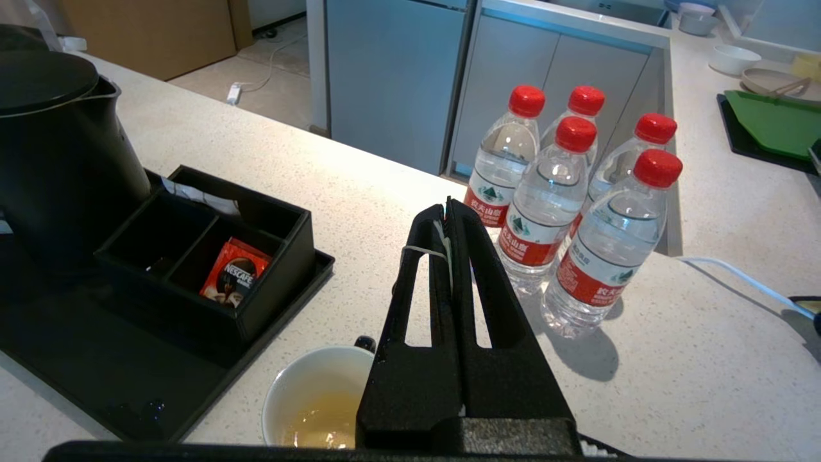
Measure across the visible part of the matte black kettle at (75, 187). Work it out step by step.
Physical size ~ 21.7 cm
Endpoints: (75, 56), (75, 273)
Apparent size = 273 - 56 = 217 px
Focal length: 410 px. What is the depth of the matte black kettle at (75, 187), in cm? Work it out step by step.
Depth = focal length * physical size / apparent size = 410 * 21.7 / 217 = 41.0 cm
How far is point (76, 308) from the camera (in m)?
0.409
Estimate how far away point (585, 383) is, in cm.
39.9
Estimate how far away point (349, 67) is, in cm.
171.7
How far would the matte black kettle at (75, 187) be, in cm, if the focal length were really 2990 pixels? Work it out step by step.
Depth = focal length * physical size / apparent size = 2990 * 21.7 / 217 = 299.0 cm
